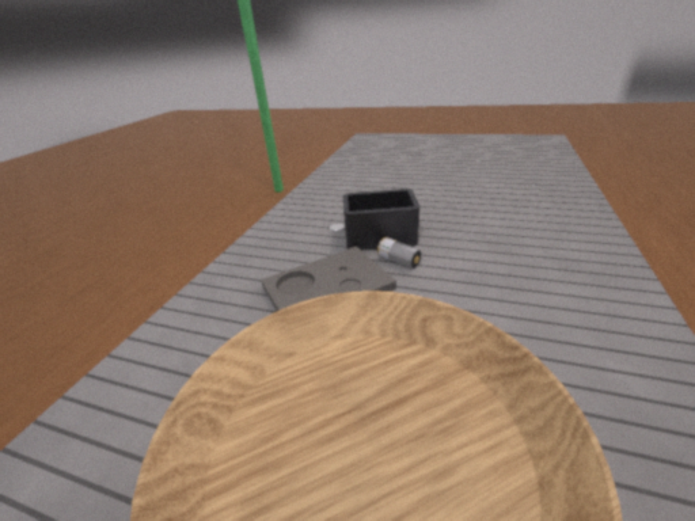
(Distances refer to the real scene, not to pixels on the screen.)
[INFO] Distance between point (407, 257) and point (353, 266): 7 cm
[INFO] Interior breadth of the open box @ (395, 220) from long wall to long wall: 6 cm
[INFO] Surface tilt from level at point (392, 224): 90°
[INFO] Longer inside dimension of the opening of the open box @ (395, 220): 9 cm
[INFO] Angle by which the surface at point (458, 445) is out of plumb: 90°
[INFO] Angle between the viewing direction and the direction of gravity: 57°
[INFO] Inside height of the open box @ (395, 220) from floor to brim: 5 cm
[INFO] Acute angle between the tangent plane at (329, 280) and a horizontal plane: 0°
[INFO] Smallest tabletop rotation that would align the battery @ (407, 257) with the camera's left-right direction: 42°
